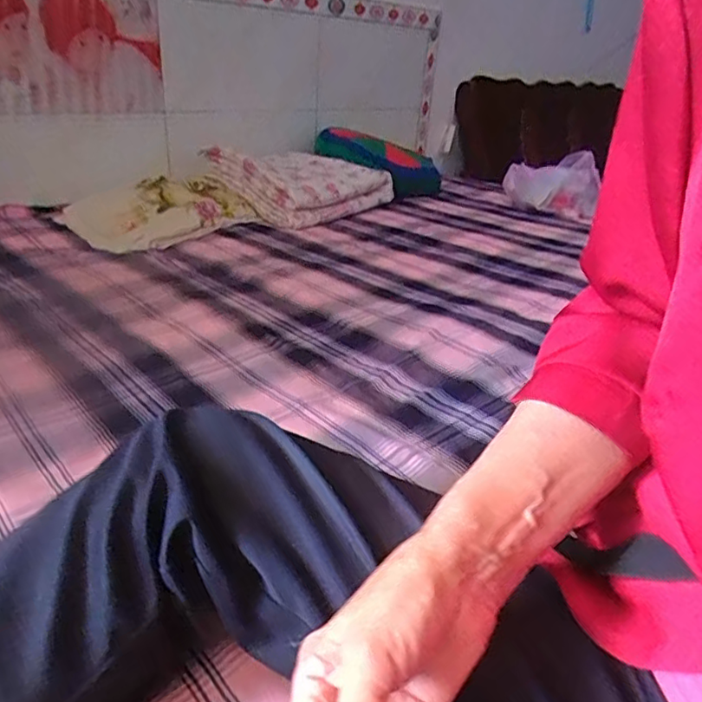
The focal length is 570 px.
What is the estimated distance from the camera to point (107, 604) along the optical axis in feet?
1.109

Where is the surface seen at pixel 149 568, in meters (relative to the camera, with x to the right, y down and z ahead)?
(-0.125, 0.135, 0.351)

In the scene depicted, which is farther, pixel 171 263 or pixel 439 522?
pixel 171 263

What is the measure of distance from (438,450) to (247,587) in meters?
0.342

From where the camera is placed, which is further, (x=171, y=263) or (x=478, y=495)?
(x=171, y=263)

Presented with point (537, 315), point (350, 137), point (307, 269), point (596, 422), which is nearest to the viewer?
point (596, 422)

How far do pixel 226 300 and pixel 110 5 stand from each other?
3.025 ft

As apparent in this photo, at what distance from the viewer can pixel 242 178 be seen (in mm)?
1569

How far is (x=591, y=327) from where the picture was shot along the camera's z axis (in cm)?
34.9

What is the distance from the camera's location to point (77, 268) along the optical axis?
115.1 cm

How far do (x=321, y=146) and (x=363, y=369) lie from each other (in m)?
1.232

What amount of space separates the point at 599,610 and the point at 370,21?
1991 mm

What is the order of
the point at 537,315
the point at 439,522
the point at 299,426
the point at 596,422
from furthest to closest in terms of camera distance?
the point at 537,315, the point at 299,426, the point at 596,422, the point at 439,522

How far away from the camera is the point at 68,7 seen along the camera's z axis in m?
1.260

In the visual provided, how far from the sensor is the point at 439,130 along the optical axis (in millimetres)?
2222

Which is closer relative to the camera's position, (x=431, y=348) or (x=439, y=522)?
(x=439, y=522)

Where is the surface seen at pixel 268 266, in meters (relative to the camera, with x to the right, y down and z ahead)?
(-0.170, -0.173, 1.163)

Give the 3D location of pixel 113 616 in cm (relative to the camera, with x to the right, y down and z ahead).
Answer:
(-14.1, 15.8, 33.7)

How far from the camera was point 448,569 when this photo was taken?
27.2 cm

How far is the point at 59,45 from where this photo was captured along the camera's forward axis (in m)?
1.212

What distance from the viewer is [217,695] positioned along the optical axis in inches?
15.50

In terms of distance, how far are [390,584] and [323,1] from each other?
187.9 cm

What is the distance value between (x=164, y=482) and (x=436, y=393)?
1.543 ft
